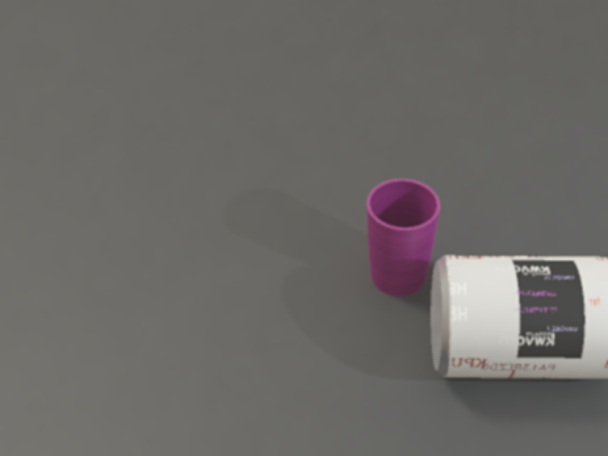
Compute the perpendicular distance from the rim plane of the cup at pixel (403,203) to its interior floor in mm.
~67 mm
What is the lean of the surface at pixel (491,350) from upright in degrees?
~21 deg
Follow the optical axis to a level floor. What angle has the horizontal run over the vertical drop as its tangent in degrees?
~44 deg
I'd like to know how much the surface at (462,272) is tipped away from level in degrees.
~6 deg
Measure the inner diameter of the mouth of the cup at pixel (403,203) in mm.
~43 mm
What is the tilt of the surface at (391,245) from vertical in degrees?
~2 deg
